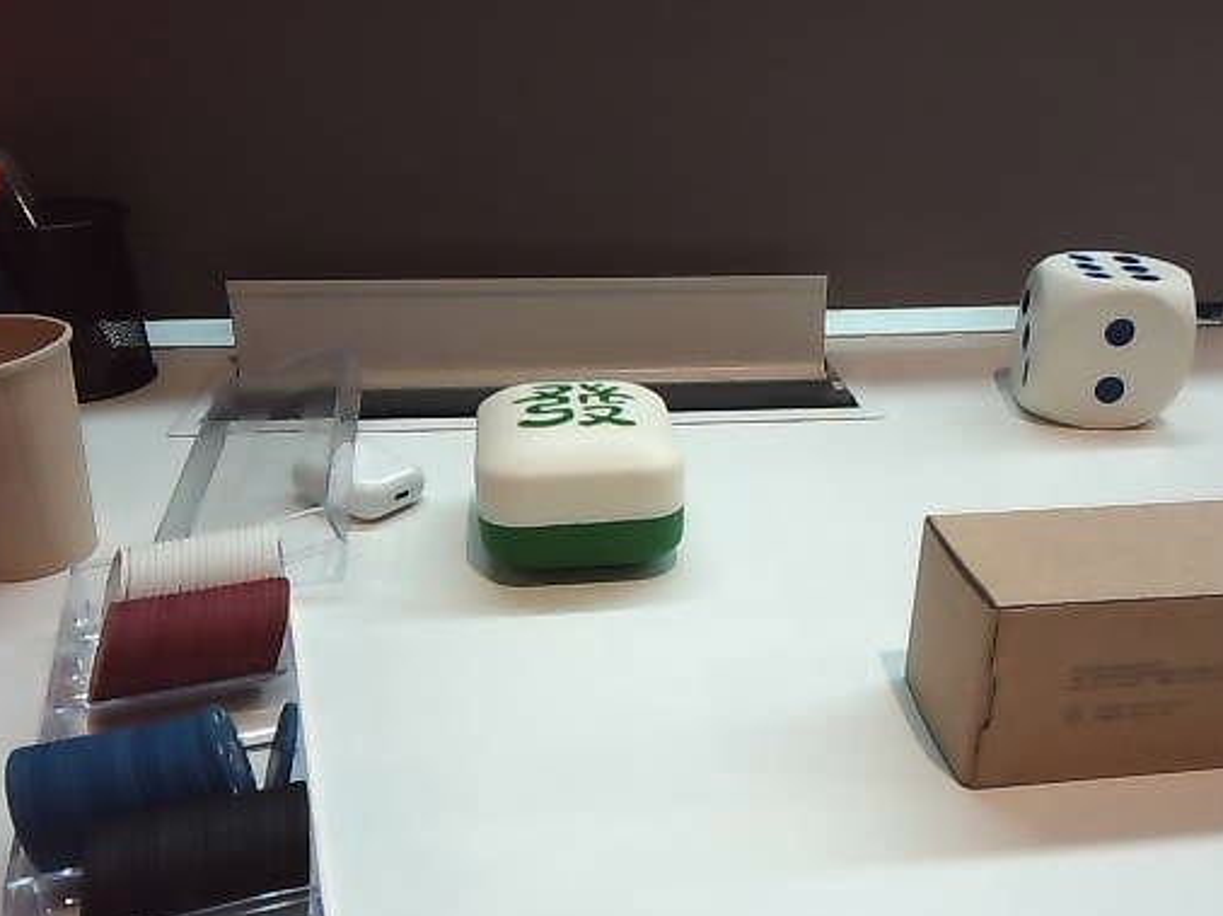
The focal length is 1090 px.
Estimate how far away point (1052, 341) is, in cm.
60.6
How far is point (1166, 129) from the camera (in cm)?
70.4
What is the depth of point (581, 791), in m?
0.347
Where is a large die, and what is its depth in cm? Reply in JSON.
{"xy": [1103, 334], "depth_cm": 59.5}
